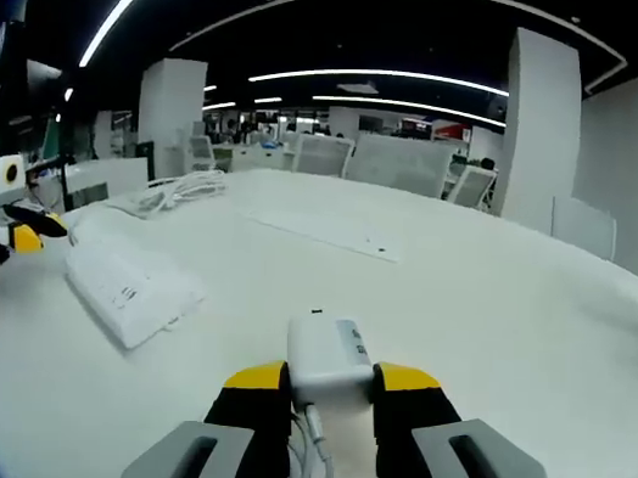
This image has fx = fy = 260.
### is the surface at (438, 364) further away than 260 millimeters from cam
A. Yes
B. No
B

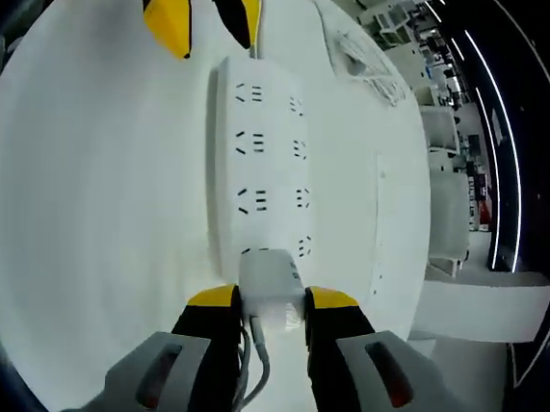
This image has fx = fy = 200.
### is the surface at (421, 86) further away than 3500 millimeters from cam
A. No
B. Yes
A

